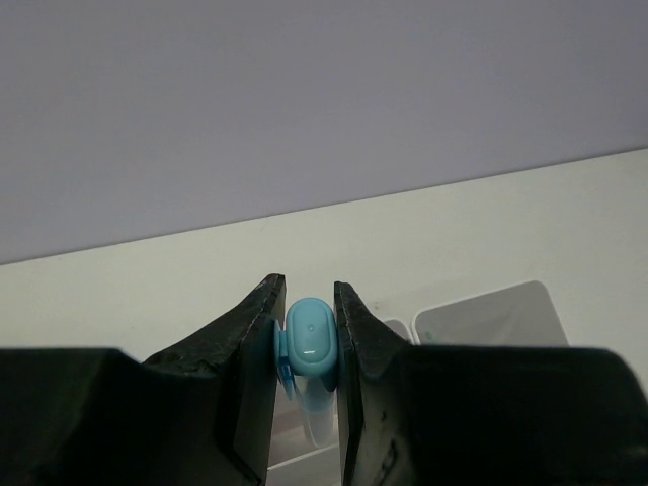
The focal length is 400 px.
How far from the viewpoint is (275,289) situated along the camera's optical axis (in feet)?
0.43

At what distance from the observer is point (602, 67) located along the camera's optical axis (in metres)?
0.44

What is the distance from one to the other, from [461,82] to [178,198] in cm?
30.6

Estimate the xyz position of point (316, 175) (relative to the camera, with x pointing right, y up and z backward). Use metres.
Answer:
(-0.008, 0.077, -0.430)

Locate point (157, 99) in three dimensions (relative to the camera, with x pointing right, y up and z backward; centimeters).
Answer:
(-13.3, 11.8, -31.6)

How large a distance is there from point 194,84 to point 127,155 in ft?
0.29

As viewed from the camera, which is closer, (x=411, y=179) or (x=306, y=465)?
(x=306, y=465)

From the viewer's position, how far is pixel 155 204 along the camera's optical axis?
0.39 meters

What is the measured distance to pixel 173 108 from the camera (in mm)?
326

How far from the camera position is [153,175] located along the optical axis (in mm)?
367

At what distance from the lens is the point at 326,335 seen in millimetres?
106

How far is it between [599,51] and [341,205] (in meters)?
0.32

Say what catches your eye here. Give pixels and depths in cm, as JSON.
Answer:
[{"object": "light blue stubby marker", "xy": [310, 344], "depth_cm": 10.4}]

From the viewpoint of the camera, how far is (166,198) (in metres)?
0.39

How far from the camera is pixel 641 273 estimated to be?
430mm

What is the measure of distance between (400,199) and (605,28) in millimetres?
269

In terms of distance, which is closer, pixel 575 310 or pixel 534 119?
pixel 575 310

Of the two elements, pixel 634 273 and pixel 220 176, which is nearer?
pixel 220 176
